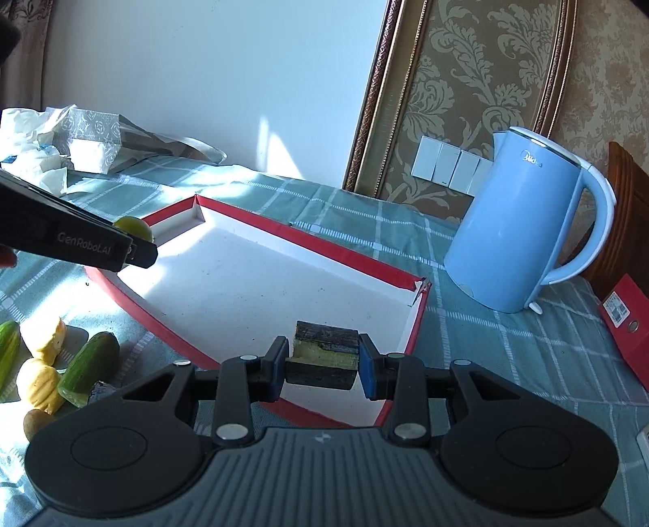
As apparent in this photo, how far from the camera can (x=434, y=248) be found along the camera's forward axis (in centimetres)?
46.2

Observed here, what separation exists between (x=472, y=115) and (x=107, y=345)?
2.235ft

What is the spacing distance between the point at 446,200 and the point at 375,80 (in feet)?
0.977

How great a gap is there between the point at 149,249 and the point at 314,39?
61.6cm

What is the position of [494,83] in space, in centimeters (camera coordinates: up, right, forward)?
(38.1, 35.3, 45.9)

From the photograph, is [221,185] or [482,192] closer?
[482,192]

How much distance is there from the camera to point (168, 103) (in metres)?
0.673

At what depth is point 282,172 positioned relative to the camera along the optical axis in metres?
0.743

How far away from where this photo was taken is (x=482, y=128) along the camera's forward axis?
20.36 inches

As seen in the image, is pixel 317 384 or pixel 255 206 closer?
pixel 317 384

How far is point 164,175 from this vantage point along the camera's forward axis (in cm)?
49.3

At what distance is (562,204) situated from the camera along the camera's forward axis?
28.0 centimetres

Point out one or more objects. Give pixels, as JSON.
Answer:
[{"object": "small brown fruit", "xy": [34, 422]}, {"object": "yellow-green ball", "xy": [132, 227]}]

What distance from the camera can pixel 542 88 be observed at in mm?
430

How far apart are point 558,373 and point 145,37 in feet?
3.803

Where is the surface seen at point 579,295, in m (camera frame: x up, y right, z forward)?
(-0.052, 0.530, 0.458)

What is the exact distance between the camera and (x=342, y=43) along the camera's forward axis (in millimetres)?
522

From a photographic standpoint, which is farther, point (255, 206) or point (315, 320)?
point (255, 206)
